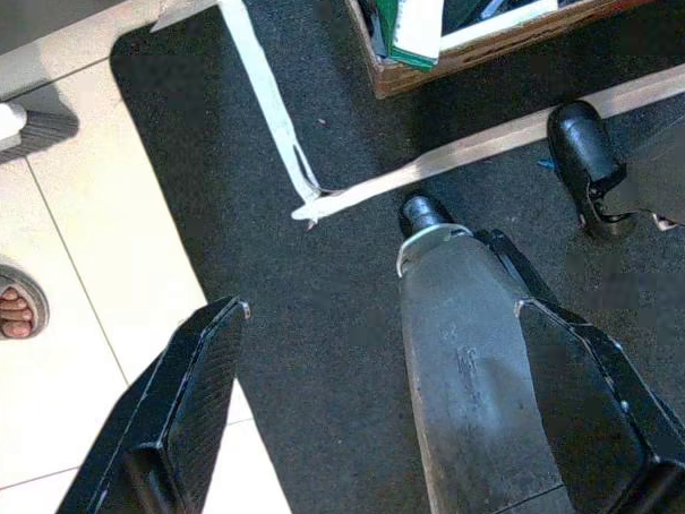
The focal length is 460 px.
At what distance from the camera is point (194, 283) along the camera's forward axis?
2.160 feet

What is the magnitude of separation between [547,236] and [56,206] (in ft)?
2.23

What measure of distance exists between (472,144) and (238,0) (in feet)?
1.15

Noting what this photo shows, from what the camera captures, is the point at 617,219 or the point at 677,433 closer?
the point at 677,433

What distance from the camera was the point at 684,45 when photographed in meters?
0.54

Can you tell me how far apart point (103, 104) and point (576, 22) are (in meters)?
0.60

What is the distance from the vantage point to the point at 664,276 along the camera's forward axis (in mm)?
586

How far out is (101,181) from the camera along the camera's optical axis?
0.65m

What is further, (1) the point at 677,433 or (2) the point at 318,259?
(2) the point at 318,259

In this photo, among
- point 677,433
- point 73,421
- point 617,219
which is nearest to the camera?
point 677,433

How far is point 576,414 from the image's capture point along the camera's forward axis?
0.08 metres

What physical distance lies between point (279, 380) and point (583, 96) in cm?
55.1

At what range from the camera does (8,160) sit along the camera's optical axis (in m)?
0.66

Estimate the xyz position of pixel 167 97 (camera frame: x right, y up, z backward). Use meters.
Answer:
(-0.232, 0.210, -0.609)

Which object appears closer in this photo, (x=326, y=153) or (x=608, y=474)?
(x=608, y=474)

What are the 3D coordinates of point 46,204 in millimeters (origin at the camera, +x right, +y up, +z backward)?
(-423, 75, -662)

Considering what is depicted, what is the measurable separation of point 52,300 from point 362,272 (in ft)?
1.53

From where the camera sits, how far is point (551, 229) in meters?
0.59

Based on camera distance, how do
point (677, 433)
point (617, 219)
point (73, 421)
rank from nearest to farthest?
point (677, 433) → point (617, 219) → point (73, 421)

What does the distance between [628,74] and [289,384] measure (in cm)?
59.8

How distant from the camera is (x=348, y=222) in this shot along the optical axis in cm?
61.1

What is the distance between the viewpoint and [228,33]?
0.59 metres

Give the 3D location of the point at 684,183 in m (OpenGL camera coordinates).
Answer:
(0.253, 0.054, -0.333)
